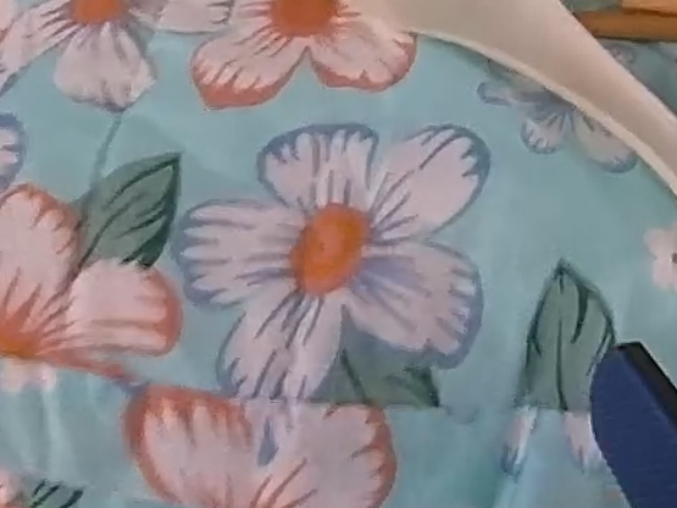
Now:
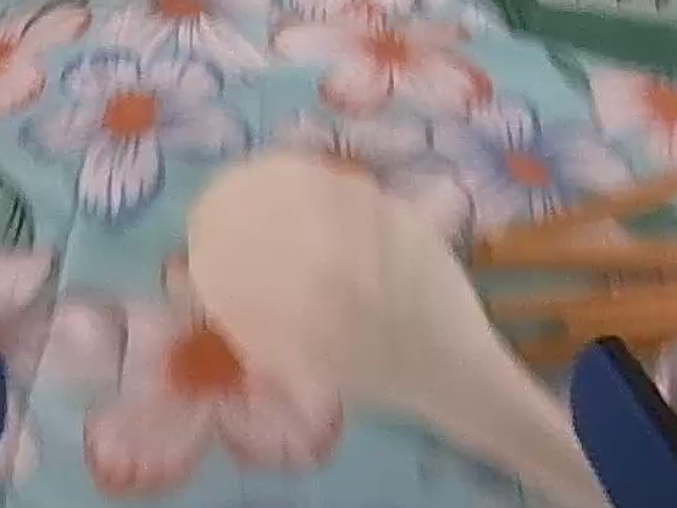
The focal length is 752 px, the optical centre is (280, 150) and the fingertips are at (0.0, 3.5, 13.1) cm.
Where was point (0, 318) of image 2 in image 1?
out of view
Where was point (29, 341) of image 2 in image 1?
[152, 2]
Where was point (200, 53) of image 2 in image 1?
out of view
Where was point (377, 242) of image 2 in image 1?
out of view
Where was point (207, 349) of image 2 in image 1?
[303, 0]
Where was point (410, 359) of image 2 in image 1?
[481, 11]
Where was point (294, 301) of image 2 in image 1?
out of view
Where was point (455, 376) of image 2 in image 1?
[520, 27]
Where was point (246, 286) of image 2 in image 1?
out of view
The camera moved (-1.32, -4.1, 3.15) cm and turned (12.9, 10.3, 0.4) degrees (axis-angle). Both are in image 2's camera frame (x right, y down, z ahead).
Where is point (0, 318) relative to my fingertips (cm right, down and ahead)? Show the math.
In image 1: out of view, so can't triangulate
Depth by eye ≈ 17.2 cm
Right of the camera ≈ -6.9 cm
Down from the camera ≈ 4.1 cm
Offset = (right, down, depth) - fingertips = (-6.9, 4.1, 17.2) - (0.0, 3.5, 13.1) = (-6.9, 0.6, 4.1) cm
Between the fingers? no
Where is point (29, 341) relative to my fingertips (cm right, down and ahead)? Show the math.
In image 1: (152, 2)
Lens distortion: too large to triangulate
Depth by eye ≈ 16.8 cm
Right of the camera ≈ -6.0 cm
Down from the camera ≈ 4.5 cm
Offset = (right, down, depth) - fingertips = (-6.0, 4.5, 16.8) - (0.0, 3.5, 13.1) = (-6.0, 1.0, 3.7) cm
Between the fingers? no
